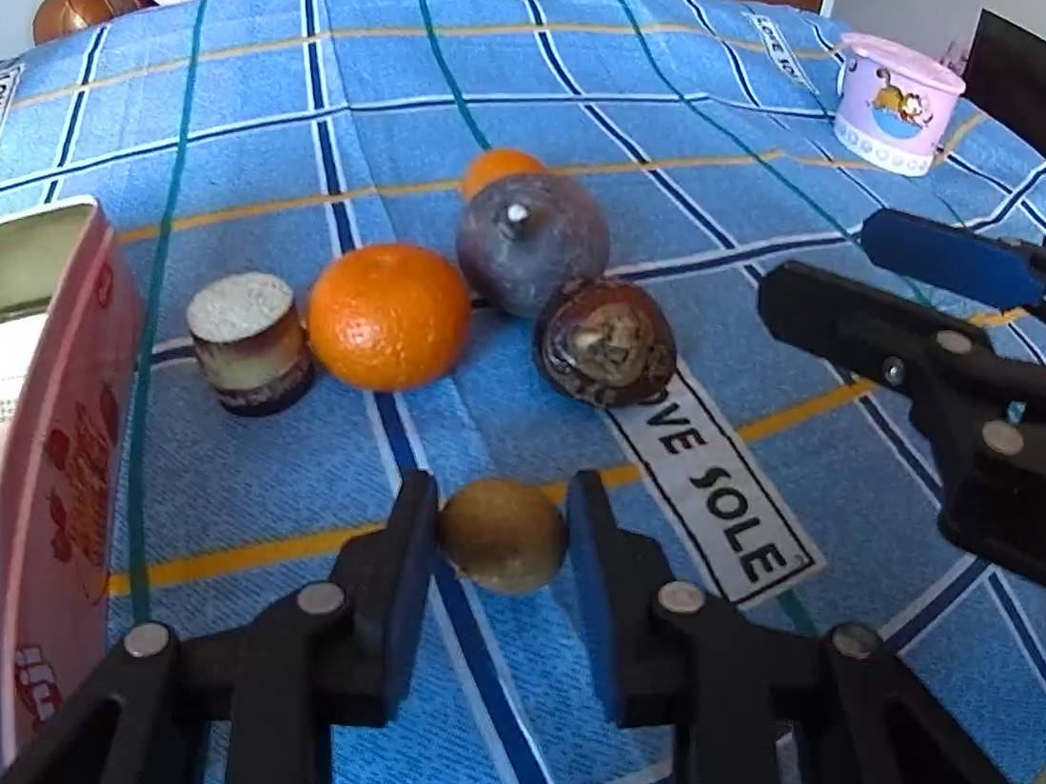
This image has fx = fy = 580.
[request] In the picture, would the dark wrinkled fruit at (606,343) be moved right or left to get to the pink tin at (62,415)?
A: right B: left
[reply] B: left
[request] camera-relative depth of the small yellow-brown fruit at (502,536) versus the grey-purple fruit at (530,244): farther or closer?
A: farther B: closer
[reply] B: closer
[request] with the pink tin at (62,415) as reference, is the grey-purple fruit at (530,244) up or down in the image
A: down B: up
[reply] B: up
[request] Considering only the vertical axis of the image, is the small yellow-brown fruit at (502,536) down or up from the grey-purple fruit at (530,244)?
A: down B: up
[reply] A: down
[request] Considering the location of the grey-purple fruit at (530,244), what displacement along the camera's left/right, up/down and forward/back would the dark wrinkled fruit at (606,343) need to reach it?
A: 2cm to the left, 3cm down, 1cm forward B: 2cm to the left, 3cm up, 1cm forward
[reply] B: 2cm to the left, 3cm up, 1cm forward
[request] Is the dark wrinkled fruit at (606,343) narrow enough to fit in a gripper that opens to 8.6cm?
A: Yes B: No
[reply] A: Yes
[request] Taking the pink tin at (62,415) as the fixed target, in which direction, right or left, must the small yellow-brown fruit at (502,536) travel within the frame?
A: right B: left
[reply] B: left
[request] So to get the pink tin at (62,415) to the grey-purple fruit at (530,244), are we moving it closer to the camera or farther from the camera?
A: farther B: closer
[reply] A: farther
